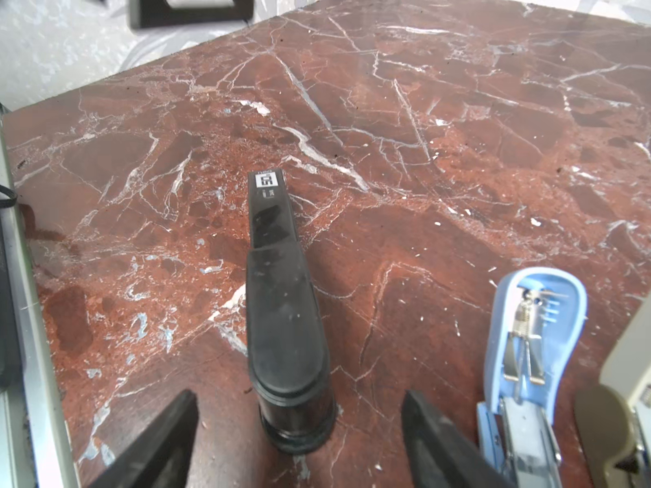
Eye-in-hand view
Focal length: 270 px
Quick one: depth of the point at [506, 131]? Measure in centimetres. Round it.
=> About 27 cm
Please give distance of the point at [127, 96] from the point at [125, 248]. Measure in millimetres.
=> About 239 mm
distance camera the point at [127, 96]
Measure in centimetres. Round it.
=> About 32 cm
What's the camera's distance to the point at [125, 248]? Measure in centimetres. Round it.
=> About 19 cm
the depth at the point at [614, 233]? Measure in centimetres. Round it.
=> About 20 cm
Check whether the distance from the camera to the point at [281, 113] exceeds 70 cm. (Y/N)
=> N
